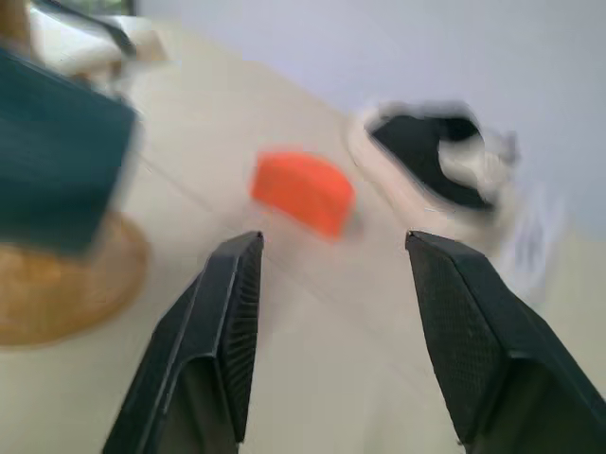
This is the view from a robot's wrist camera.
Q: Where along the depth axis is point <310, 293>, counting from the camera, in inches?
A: 11.7 in
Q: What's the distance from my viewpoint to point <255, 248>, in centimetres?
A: 8.7 cm
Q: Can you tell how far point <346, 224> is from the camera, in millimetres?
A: 387 mm
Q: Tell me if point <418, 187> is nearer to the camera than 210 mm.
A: Nope
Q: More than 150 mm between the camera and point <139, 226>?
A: Yep
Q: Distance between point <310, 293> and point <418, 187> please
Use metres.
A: 0.187 m
